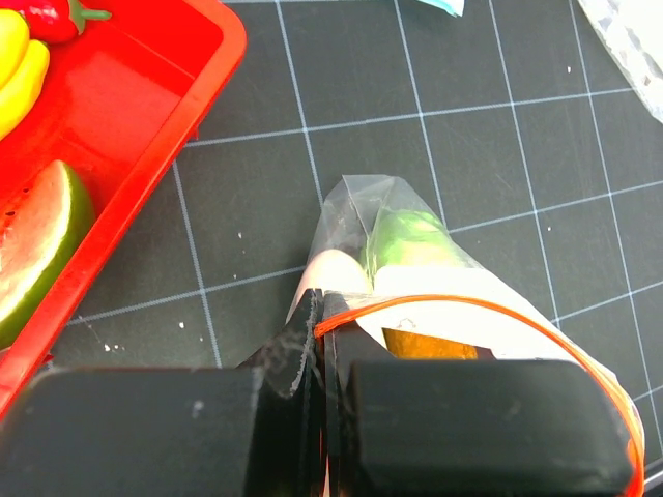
closer to camera (pixel <376, 29> vs pixel <576, 295>) = Pixel <376, 29>.
pixel <144, 35> depth estimate = 0.28m.
pixel <251, 272> depth estimate = 0.31m.
closer one (pixel <110, 339>, pixel <445, 432>) = Pixel <445, 432>.
